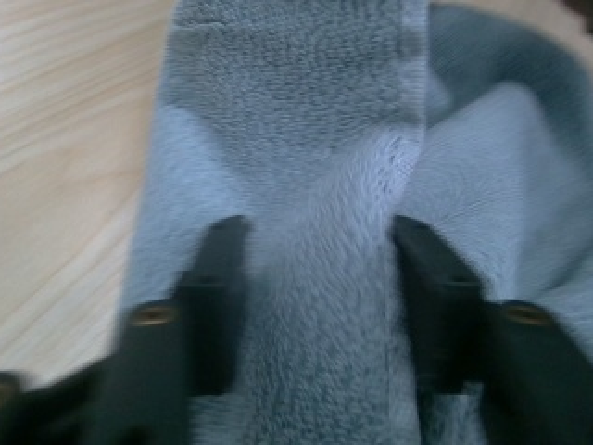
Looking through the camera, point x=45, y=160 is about 12.8 centimeters away.
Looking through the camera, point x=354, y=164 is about 11.3 centimeters away.
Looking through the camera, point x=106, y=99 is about 14.8 centimeters away.
